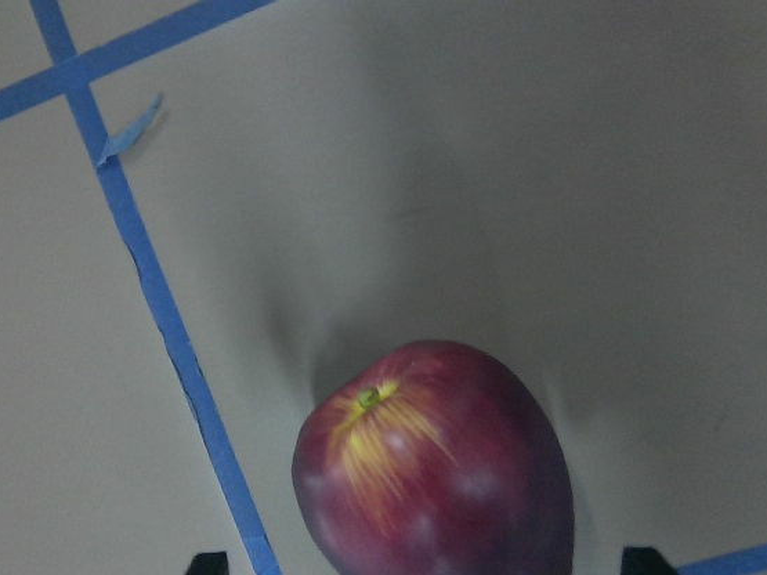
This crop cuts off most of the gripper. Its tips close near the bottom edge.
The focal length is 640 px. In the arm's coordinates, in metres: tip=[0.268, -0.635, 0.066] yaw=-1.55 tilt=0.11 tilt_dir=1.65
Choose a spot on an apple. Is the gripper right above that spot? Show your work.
Apple: pixel (440, 487)
Spot straight below the gripper: (421, 556)
Offset right in the picture ≈ 0.004 m
Offset up in the picture ≈ 0.017 m
Picture right, in the arm's axes = (cos(yaw), sin(yaw)) = (cos(-1.55), sin(-1.55)) = (0.021, -1.000)
Picture up, in the arm's axes = (-sin(yaw), cos(yaw)) = (1.000, 0.021)
Move = offset right × picture right + offset up × picture up = 0.004 × (0.021, -1.000) + 0.017 × (1.000, 0.021) = (0.017, -0.004) m
Goal = tip + move = (0.268, -0.635) + (0.017, -0.004) = (0.285, -0.639) m
Distance to move = √(0.017² + (-0.004)²) = 0.017 m
Lined up (within 0.02 m)? 0.017 < 0.02, so yes
